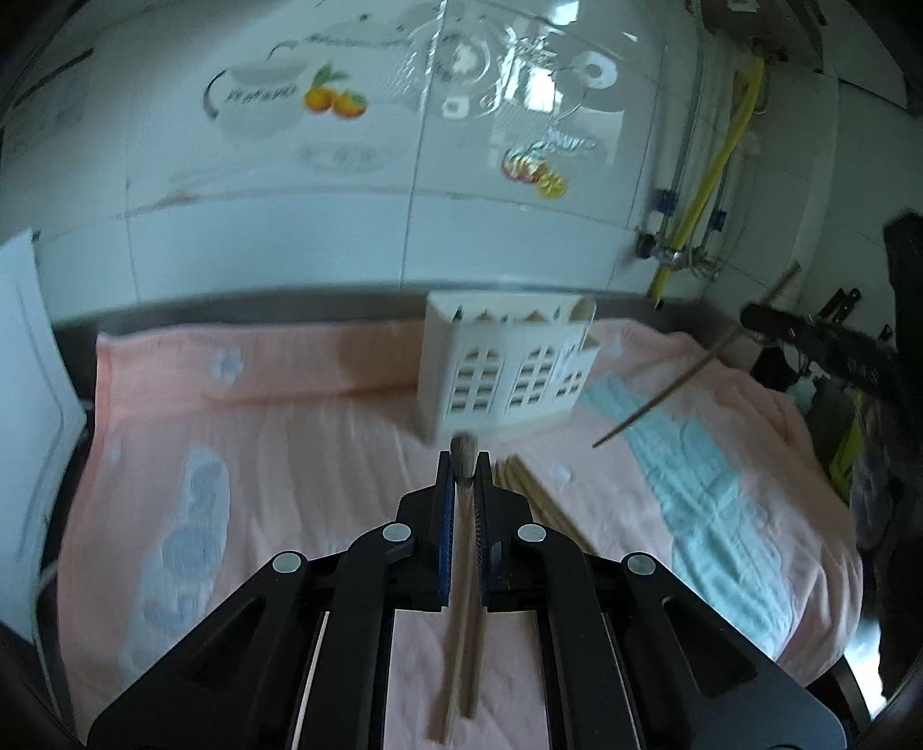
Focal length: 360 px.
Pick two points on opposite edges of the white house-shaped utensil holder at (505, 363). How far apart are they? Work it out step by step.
Real size ≈ 15.1 cm
Opposite edges: (506, 437), (510, 294)
Size in pixels = √((510 − 506)² + (437 − 294)²) = 143 px
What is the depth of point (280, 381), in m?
0.355
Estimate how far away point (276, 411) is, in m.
0.347
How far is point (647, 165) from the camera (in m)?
0.415
